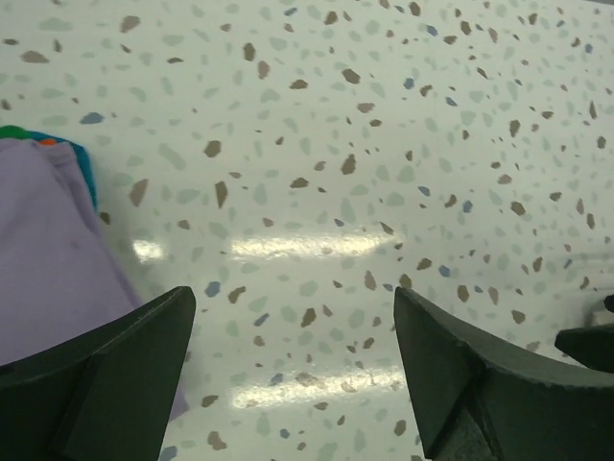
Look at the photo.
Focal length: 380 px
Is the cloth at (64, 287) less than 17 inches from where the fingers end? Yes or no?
Yes.

